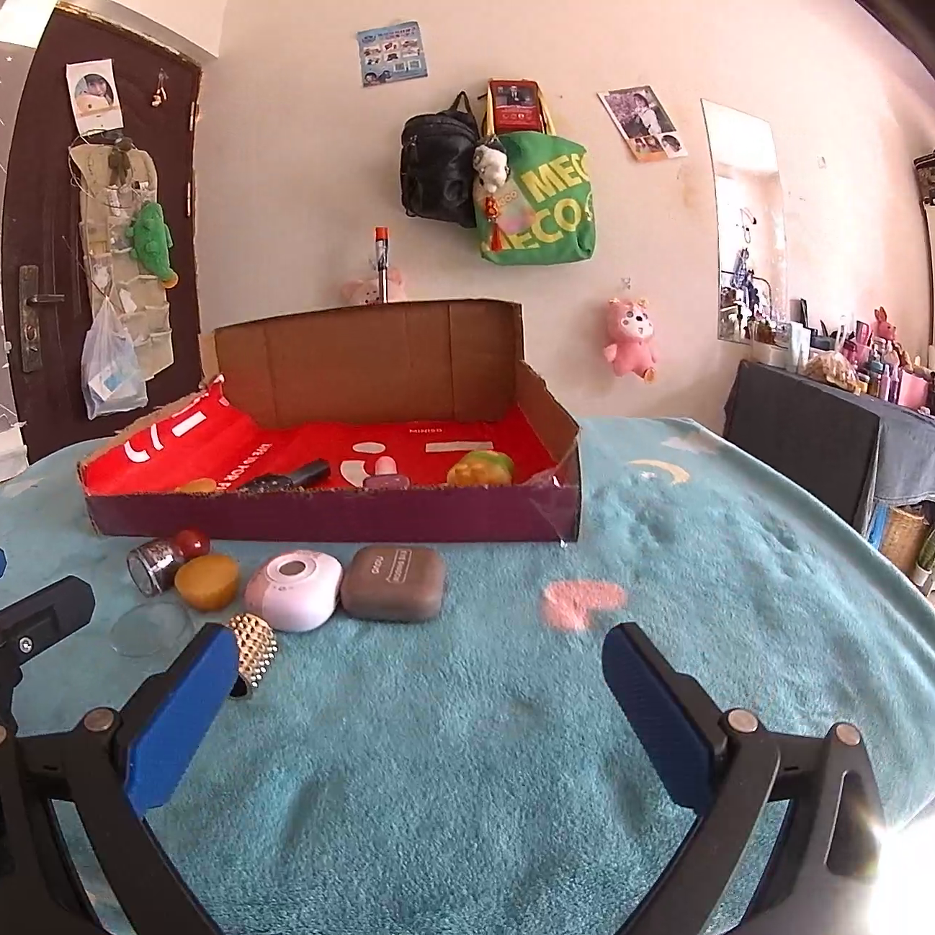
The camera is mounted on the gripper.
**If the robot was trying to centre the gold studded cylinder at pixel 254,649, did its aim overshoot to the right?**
yes

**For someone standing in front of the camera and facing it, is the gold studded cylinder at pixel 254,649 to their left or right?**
right

